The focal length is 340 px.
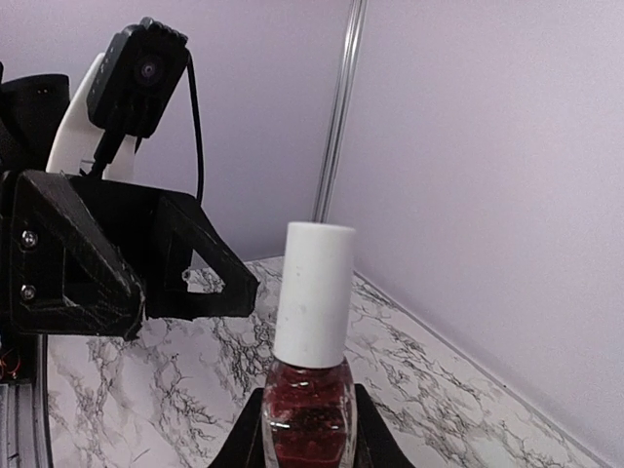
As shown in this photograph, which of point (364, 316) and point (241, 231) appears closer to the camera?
point (364, 316)

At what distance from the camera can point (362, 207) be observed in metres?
0.864

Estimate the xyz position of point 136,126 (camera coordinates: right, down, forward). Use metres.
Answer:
(-0.079, -0.050, 0.141)

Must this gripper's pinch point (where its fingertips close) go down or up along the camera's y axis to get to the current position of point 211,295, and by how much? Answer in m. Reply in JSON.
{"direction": "up", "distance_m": 0.025}

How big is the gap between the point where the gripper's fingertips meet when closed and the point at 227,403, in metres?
0.407

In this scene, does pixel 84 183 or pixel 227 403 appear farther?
pixel 227 403

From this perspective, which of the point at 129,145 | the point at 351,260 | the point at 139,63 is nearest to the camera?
the point at 351,260

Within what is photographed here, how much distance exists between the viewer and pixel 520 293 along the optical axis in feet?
1.729

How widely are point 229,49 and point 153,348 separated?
62.1 cm

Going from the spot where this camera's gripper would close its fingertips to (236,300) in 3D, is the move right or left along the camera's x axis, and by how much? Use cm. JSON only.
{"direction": "left", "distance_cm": 2.7}

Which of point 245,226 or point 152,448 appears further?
point 245,226

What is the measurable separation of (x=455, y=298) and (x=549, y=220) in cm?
25.8

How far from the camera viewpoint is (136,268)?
0.520 ft

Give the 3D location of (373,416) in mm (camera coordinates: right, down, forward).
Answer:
(17, 44, 70)

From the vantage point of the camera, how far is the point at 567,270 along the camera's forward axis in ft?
1.472

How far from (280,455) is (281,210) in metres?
0.872

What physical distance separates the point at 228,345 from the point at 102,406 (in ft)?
0.781

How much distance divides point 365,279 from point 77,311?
30.82 inches

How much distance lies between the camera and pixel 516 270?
0.534m

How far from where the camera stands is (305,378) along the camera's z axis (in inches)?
2.65

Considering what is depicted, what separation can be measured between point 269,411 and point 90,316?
0.208 ft

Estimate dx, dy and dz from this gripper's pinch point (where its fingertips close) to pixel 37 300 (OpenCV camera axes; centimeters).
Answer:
(-10.5, -2.5, 0.7)

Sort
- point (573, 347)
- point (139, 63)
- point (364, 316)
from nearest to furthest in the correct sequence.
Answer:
point (139, 63) < point (573, 347) < point (364, 316)

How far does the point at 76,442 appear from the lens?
1.002 ft

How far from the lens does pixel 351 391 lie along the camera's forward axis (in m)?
0.072

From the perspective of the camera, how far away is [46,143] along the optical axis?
0.523ft

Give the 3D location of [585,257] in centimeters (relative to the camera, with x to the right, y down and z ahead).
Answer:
(46.9, 4.5, 42.1)
